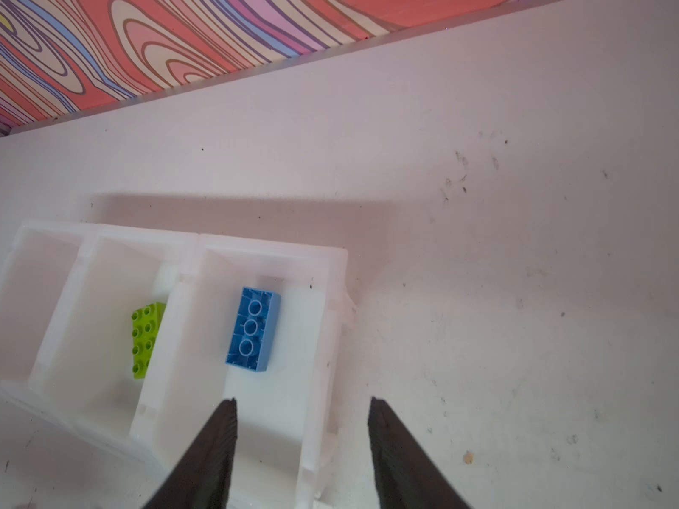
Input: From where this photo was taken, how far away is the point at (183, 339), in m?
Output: 0.192 meters
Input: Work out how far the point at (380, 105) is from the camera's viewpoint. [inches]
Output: 12.5 inches
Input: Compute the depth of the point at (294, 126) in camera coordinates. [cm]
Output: 33.2 centimeters
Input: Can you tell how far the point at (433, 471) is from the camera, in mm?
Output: 67 millimeters
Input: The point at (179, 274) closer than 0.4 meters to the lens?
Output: yep
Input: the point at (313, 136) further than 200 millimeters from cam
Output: yep
